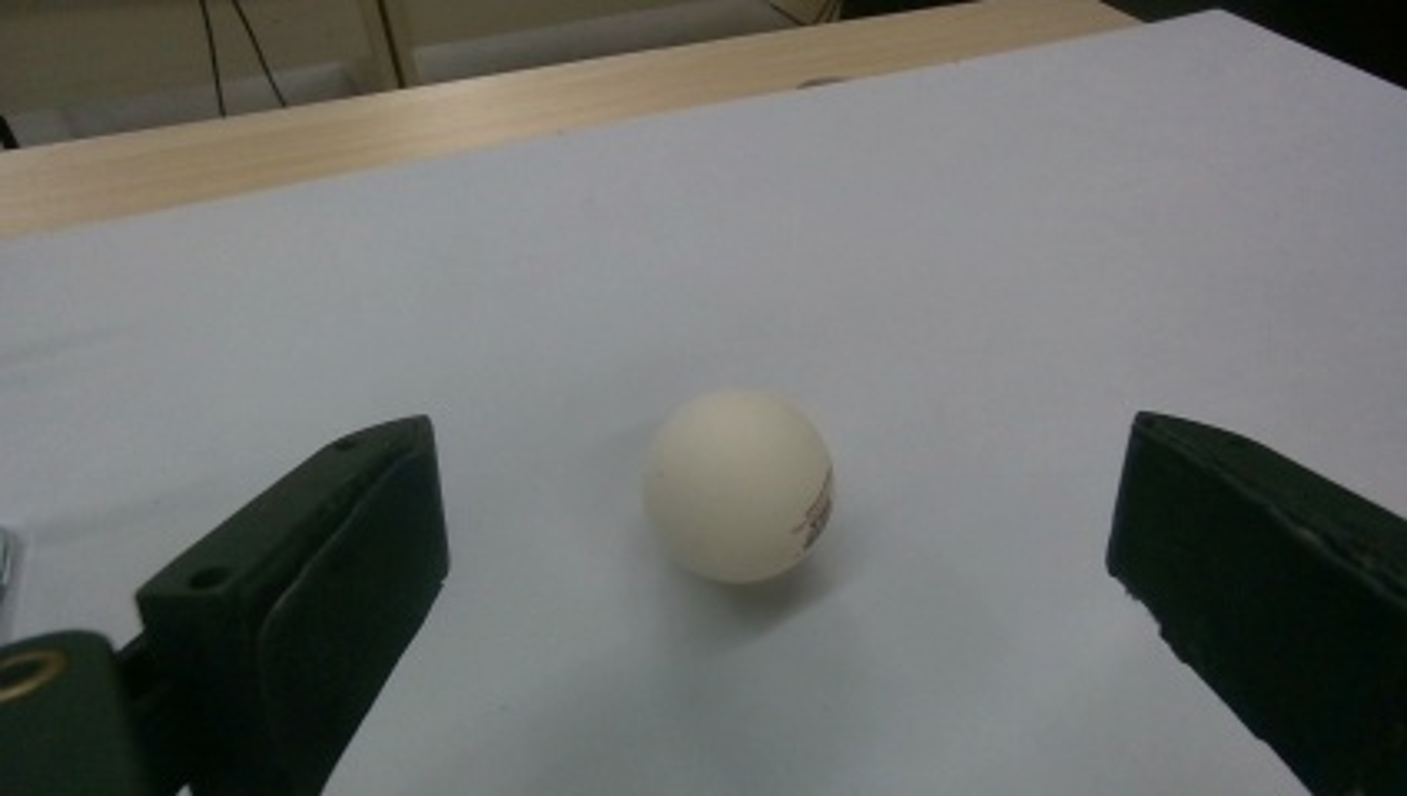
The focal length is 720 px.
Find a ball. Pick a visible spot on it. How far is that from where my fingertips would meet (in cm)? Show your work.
Where the fingertips would meet: at (765, 446), depth: about 11.4 cm
Ball: at (741, 489), depth: about 13.4 cm
Forward = object depth - fingertip depth = 13.4 - 11.4 = 2.0 cm
Right of the fingertips: about -0.3 cm
Down from the fingertips: about 0.9 cm
Total distance = sqrt(forward^2 + right^2 + down^2) = sqrt(2.0^2 + (-0.3)^2 + 0.9^2) = 2.2 cm
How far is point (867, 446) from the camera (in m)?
0.185
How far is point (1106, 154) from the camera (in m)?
0.293
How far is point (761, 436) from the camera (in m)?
0.138
